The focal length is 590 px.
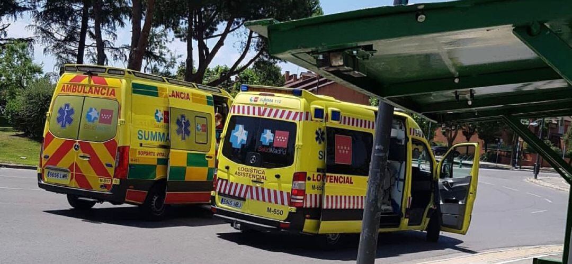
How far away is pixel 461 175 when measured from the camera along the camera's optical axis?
1176cm

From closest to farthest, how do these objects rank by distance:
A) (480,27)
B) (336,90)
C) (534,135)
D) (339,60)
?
(480,27) → (339,60) → (534,135) → (336,90)

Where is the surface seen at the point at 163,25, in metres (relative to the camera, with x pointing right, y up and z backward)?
(-5.57, 4.88, -27.02)

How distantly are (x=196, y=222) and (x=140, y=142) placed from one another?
210 centimetres

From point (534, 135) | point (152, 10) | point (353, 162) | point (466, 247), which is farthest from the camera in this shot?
point (152, 10)

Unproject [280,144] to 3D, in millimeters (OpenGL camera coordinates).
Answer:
(-86, -188, -9141)

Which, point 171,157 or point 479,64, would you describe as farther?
point 171,157

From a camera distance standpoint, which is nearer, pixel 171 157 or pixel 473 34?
pixel 473 34

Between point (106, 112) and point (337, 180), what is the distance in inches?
158

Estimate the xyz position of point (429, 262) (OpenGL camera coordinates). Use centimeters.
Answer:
(225, -205, -927)

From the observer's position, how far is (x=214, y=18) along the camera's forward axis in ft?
90.9

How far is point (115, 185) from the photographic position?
31.9ft

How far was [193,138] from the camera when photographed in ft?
36.4

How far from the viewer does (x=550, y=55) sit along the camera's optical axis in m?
2.51

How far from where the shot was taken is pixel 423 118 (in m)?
5.60

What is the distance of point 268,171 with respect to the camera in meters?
9.13

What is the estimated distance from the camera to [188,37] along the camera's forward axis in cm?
2675

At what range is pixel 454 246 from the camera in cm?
1166

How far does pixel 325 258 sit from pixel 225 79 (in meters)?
19.1

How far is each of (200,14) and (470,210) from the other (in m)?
19.0

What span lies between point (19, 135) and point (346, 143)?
75.2ft

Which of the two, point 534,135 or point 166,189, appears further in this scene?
point 166,189

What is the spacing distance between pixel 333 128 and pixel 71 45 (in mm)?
27630
